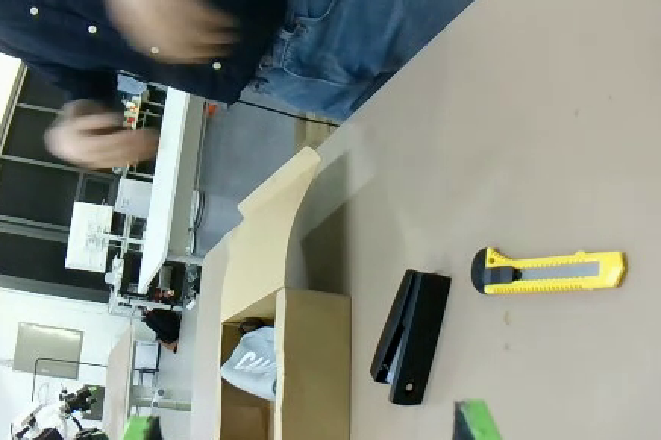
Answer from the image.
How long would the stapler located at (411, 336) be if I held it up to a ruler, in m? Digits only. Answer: 0.119
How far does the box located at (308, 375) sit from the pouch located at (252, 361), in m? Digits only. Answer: 0.157
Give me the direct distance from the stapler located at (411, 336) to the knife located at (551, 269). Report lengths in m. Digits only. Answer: 0.146
